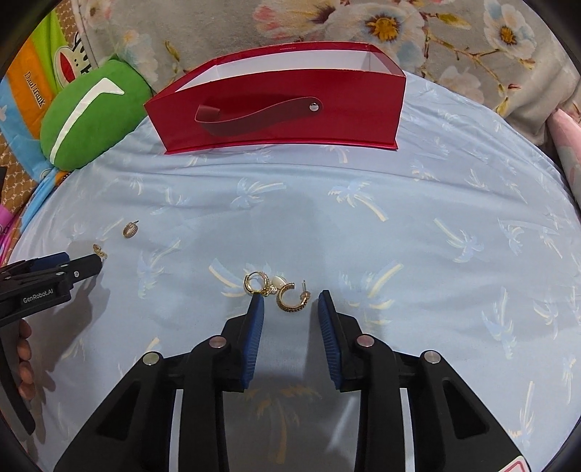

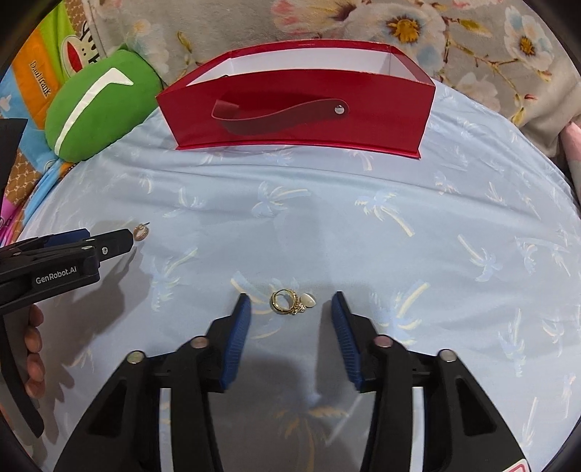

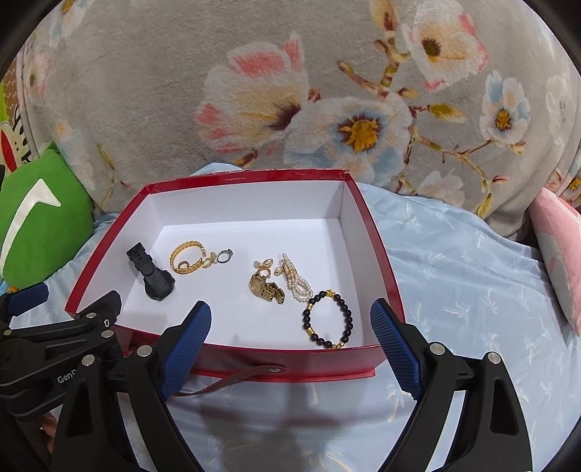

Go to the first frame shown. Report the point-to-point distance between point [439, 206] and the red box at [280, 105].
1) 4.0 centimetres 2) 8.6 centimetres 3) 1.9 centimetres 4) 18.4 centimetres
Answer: 4
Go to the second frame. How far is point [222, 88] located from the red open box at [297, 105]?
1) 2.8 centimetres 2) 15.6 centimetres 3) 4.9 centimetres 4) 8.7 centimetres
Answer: 4
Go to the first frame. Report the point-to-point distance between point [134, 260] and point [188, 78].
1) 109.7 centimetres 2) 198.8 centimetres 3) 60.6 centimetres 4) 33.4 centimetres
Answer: 4
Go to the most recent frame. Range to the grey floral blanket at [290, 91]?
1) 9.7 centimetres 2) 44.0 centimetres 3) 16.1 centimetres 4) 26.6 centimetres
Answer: 4
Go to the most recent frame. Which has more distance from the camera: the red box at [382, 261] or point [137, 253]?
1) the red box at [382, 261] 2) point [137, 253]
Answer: 2
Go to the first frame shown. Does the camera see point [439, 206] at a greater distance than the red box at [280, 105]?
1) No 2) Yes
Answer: 1
